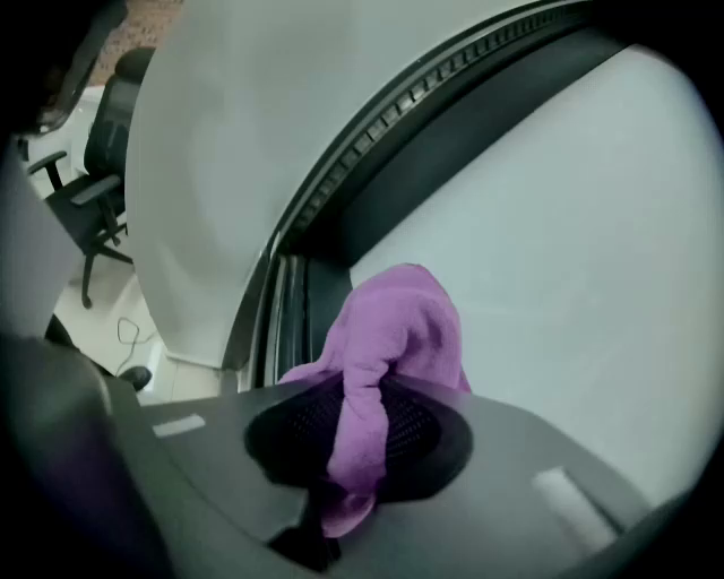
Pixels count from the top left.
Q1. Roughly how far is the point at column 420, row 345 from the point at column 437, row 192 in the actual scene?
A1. 13.6 centimeters.

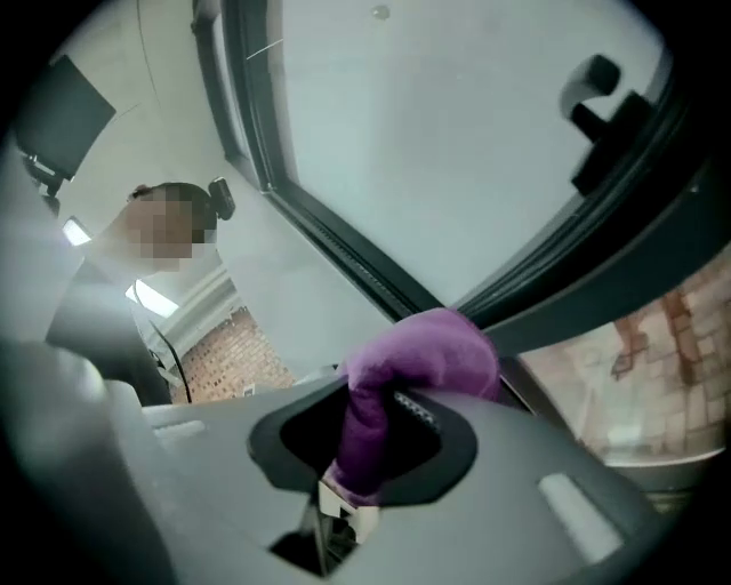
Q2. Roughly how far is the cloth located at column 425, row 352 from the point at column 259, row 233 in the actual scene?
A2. 70.6 centimeters.

